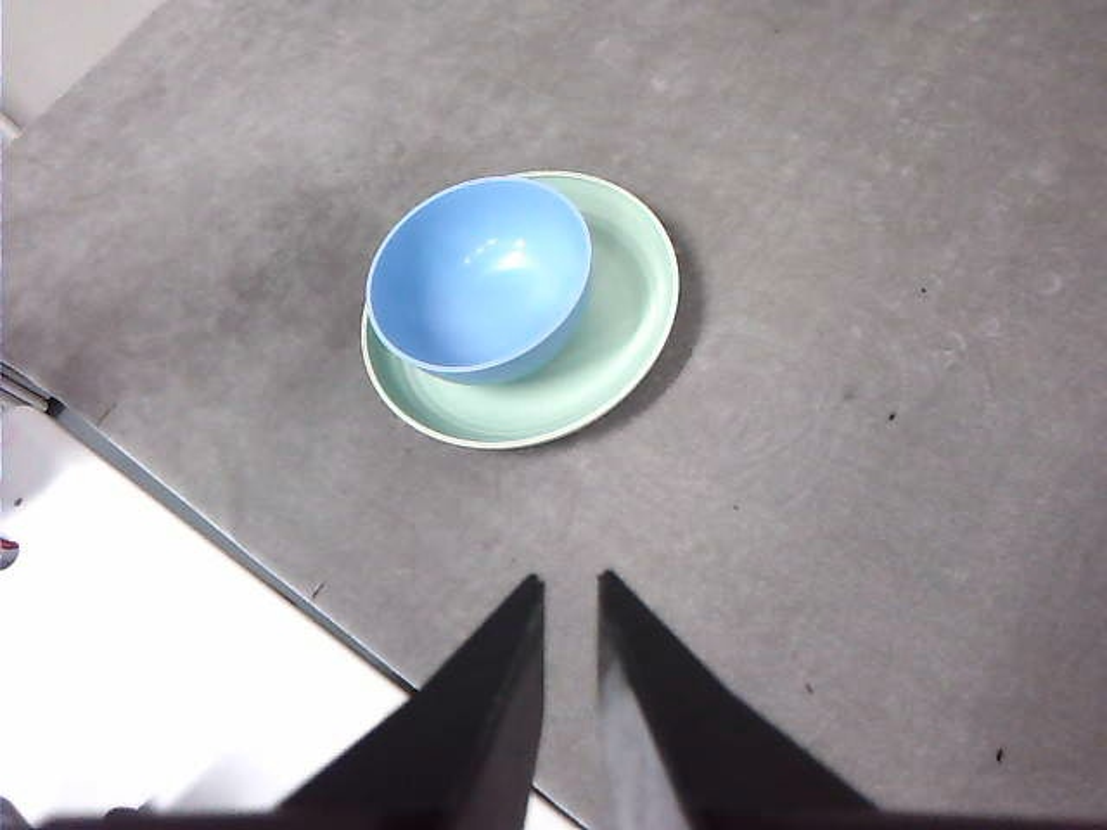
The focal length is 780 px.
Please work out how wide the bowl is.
129 millimeters
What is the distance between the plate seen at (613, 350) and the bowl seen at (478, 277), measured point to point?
104 millimeters
